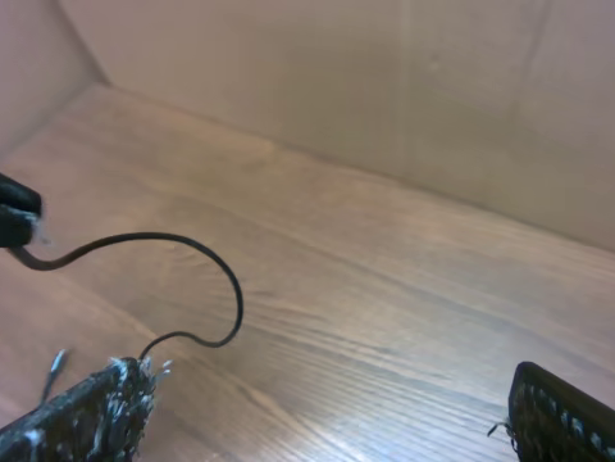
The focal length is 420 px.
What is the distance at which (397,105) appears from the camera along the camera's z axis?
0.55 meters

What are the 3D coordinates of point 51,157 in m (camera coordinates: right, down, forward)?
(-0.499, -0.145, 0.841)

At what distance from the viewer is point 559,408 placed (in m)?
0.07

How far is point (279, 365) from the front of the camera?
53.8 centimetres

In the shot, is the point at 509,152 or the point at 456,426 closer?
the point at 456,426

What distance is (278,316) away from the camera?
1.889 feet

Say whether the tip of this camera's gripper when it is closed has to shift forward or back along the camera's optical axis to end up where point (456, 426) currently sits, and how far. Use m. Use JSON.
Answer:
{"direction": "forward", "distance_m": 0.368}

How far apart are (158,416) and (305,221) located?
1.088ft

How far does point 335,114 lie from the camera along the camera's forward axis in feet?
2.06

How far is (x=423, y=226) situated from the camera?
61.4 cm

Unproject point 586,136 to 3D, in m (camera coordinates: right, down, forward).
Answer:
(0.308, -0.104, 0.437)

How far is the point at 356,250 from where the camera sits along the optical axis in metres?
0.61

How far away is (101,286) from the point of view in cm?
65.1

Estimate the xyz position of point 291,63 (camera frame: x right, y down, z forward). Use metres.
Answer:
(-0.022, -0.238, 0.592)

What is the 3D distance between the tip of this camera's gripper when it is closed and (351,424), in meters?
0.44

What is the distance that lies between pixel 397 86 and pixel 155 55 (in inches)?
18.65

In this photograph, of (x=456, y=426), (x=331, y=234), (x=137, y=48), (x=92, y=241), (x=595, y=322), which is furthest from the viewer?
(x=137, y=48)

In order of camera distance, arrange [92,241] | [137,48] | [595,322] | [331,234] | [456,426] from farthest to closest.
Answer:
[137,48] > [92,241] > [331,234] > [595,322] > [456,426]

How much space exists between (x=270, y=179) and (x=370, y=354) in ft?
1.12

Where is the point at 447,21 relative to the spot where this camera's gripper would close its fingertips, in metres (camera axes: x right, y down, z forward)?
(0.141, -0.254, 0.328)

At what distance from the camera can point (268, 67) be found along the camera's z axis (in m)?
0.63

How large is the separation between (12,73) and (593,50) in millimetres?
968

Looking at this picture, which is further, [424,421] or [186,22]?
[186,22]

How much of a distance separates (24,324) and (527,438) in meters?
0.73

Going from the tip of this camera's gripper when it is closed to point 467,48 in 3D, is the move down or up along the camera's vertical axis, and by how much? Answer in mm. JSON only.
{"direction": "up", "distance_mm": 231}

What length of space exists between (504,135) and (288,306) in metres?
0.36

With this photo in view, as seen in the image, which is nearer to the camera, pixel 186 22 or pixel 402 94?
pixel 402 94
